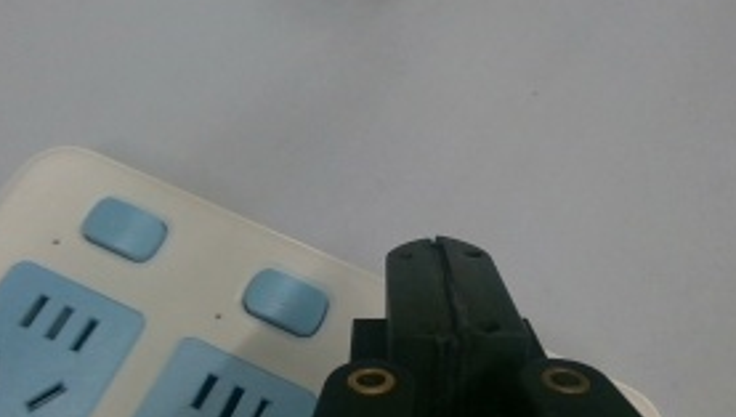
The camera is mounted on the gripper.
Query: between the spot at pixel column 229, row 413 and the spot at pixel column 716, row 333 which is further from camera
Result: the spot at pixel column 716, row 333
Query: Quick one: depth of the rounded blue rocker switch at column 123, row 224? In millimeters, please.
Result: 137 mm
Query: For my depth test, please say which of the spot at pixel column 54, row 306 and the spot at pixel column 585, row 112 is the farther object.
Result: the spot at pixel column 585, row 112
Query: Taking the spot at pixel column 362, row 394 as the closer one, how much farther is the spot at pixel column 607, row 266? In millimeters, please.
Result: 108 mm
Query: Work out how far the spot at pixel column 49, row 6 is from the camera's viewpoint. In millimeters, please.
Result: 204 mm
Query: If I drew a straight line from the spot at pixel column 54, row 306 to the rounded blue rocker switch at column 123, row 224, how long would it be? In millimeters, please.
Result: 24 mm
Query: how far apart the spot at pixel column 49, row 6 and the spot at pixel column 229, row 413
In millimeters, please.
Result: 161 mm
